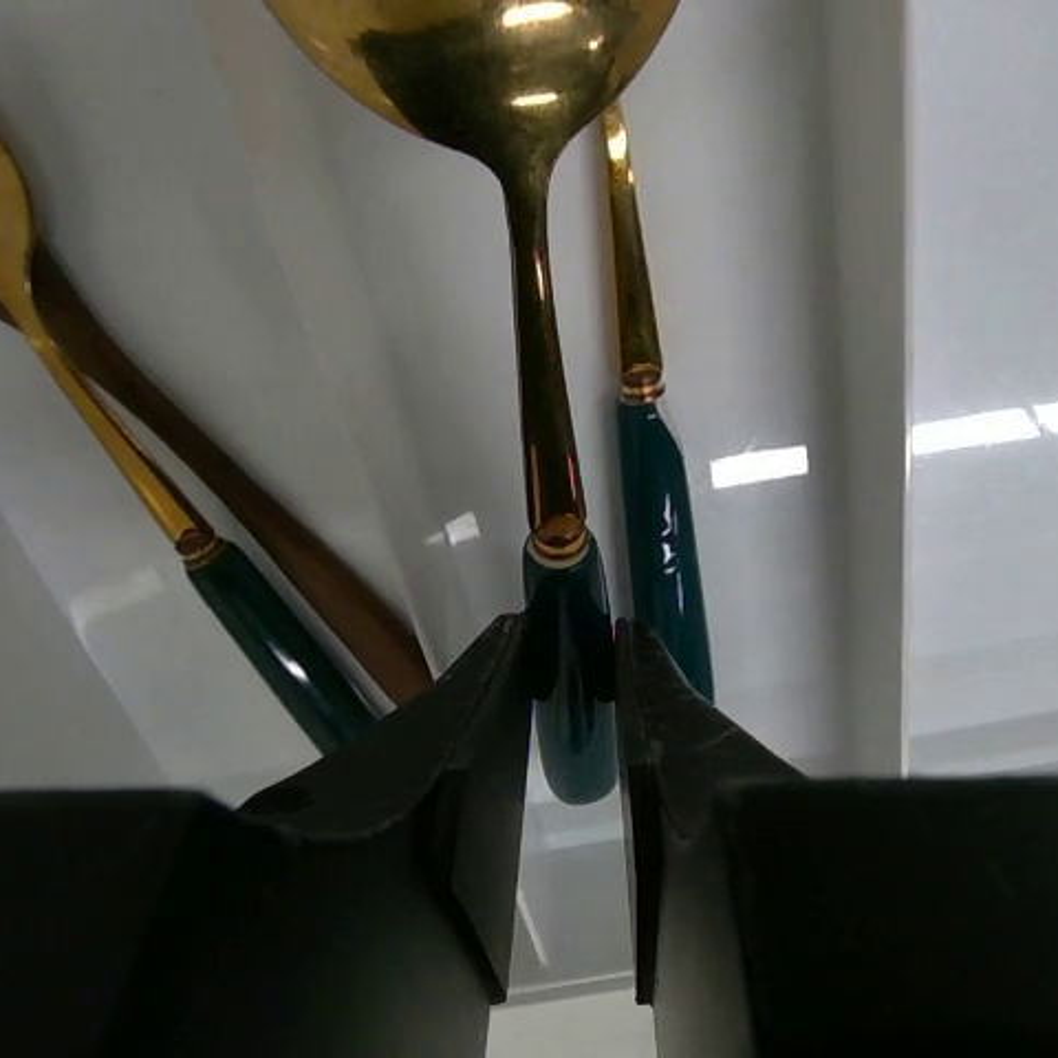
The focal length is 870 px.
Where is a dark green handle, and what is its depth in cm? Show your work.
Location: (281, 649)
Endpoints: (254, 667), (303, 625)
Size in pixels = sqrt((303 - 254)^2 + (667 - 625)^2) = 65 px
True size: about 1.2 cm
Distance from the camera = focal length * true size / size in pixels = 870 * 1.2 / 65 = 16.1 cm
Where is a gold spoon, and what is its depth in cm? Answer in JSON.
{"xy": [488, 78], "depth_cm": 10.0}
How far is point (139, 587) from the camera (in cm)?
16.9
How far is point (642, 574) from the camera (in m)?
0.159
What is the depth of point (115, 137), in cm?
12.6
